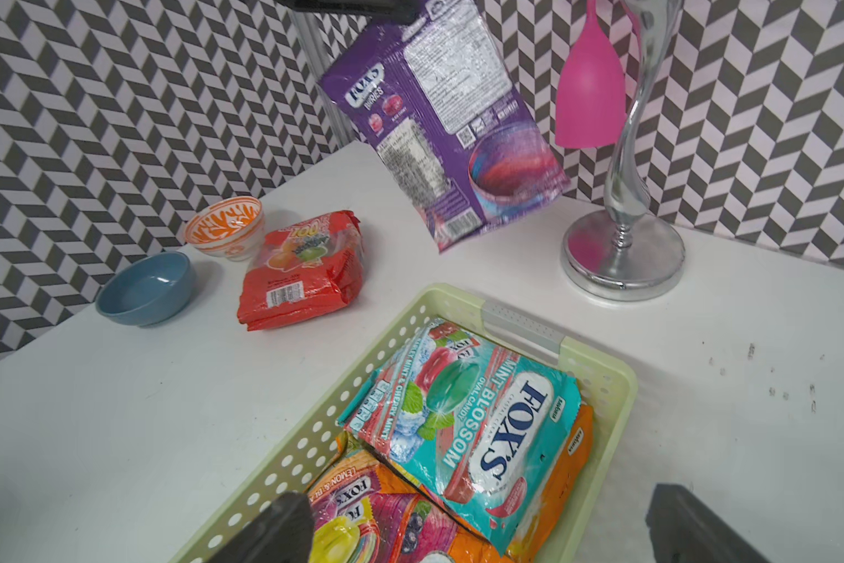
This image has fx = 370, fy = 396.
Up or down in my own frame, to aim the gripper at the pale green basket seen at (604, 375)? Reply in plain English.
For pointing at the pale green basket seen at (604, 375), the required vertical shift in gripper coordinates is down.

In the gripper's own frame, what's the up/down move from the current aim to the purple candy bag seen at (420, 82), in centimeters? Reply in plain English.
In the end effector's frame, the purple candy bag seen at (420, 82)'s up/down displacement from the approach line is 9.2 centimetres up.

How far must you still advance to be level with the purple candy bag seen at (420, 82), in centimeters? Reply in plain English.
To be level with the purple candy bag seen at (420, 82), the gripper must still advance 28.1 centimetres.

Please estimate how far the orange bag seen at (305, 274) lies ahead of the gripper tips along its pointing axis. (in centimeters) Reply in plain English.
Looking down the gripper's axis, the fingertips are behind the orange bag seen at (305, 274) by 35.1 centimetres.

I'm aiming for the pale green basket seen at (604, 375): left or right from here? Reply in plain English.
The side of the gripper that the pale green basket is on is the right.

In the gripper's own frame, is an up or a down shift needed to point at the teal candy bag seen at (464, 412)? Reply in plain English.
In the gripper's frame, pointing straight at the teal candy bag seen at (464, 412) requires the gripper to move down.

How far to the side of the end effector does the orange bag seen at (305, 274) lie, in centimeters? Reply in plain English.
The left-right offset of the orange bag seen at (305, 274) with respect to the end effector is 18.7 centimetres left.

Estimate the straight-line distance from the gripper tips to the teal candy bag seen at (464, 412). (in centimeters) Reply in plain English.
The Euclidean distance from the gripper fingertips to the teal candy bag seen at (464, 412) is 20.2 centimetres.

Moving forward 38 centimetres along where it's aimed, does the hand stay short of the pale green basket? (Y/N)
N

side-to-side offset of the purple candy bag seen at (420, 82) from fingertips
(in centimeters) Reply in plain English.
Seen from the wrist camera, the purple candy bag seen at (420, 82) is offset from the fingertips by 3.2 centimetres left.

